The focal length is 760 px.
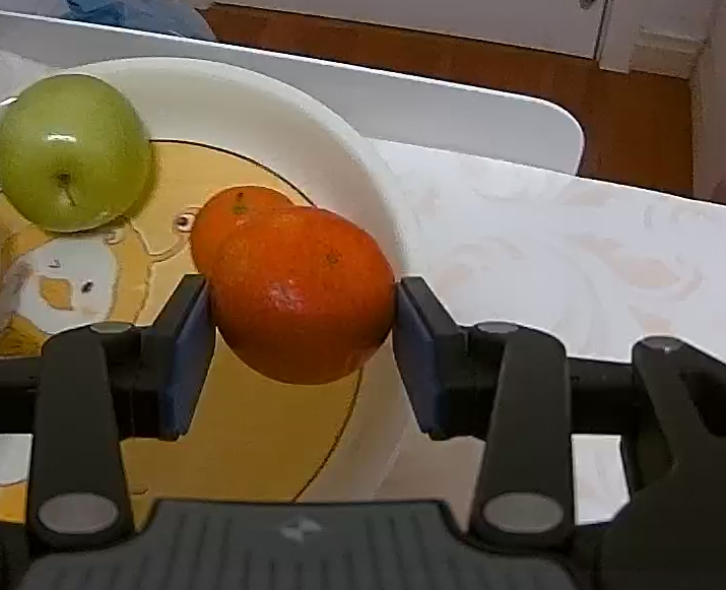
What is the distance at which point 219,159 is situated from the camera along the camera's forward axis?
0.883 ft

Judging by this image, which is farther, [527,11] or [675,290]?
[527,11]

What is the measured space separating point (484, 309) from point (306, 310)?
0.415 feet

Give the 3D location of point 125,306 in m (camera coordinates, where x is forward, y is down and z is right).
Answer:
(0.245, 0.005, -0.079)

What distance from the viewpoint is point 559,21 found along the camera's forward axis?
1243mm

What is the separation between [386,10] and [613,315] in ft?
3.952

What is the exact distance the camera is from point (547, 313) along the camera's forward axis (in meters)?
0.244

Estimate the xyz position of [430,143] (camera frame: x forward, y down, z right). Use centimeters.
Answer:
(26.8, -5.4, 2.4)

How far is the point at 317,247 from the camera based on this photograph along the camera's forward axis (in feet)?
0.442

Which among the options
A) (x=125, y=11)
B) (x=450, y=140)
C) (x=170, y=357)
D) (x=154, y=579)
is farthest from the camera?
(x=125, y=11)

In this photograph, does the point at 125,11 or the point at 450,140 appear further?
the point at 125,11

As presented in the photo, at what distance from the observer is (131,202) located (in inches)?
9.75

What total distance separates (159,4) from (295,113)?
0.697 metres

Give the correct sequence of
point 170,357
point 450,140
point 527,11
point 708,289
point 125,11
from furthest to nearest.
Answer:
point 527,11 → point 125,11 → point 450,140 → point 708,289 → point 170,357

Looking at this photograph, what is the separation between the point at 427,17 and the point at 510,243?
116.2cm

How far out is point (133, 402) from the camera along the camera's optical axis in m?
0.097

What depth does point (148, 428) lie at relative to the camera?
0.327 ft

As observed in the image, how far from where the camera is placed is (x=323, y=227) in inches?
5.46

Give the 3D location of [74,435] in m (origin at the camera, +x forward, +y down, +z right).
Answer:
(0.074, 0.016, -0.029)

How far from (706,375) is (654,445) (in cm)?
1.5

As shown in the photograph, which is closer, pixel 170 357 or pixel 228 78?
pixel 170 357

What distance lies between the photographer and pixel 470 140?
262mm

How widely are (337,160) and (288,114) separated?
0.025 meters
